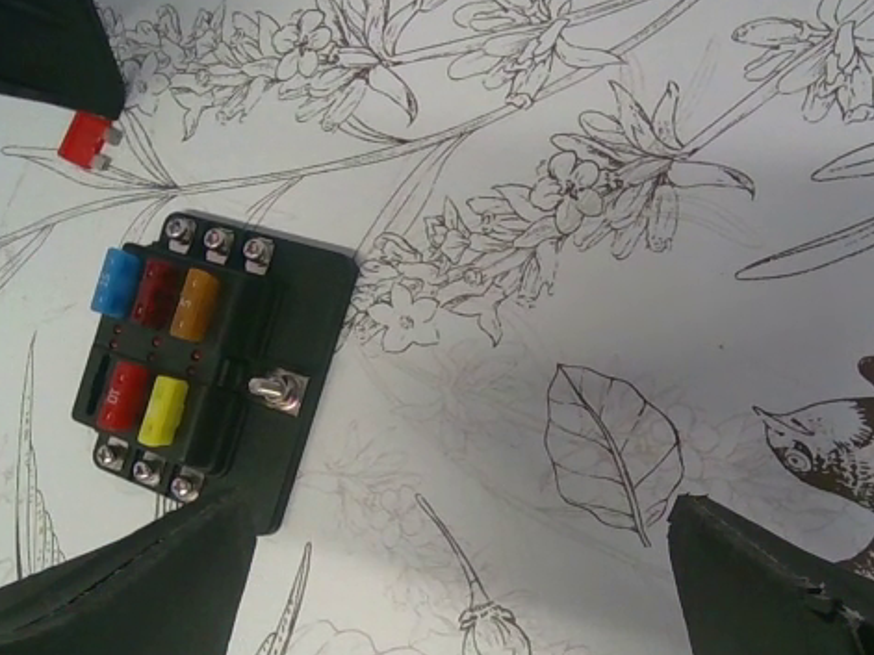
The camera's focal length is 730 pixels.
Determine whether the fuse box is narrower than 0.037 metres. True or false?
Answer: false
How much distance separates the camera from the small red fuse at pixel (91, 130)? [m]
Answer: 0.248 metres
